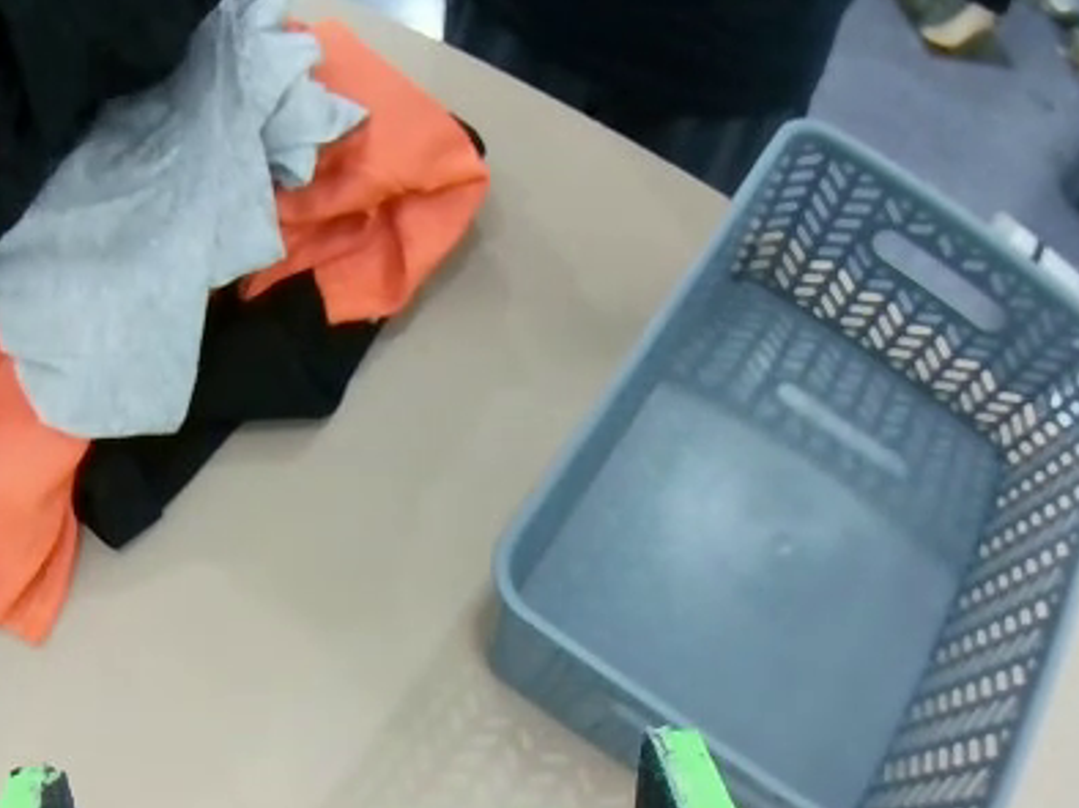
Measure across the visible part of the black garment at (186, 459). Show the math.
Real size ~ 15.9 cm
Opposite edges: (114, 546), (319, 300)
Apparent size = sqrt((319 - 114)**2 + (546 - 300)**2) = 320 px
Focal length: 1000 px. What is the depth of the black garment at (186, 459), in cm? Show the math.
Depth = focal length * real size / apparent size = 1000 * 15.9 / 320 = 49.7 cm
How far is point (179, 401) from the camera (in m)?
0.44
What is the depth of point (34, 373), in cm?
42.1
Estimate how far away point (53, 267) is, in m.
0.41
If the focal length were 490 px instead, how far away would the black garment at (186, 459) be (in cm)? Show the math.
Depth = focal length * real size / apparent size = 490 * 15.9 / 320 = 24.3 cm
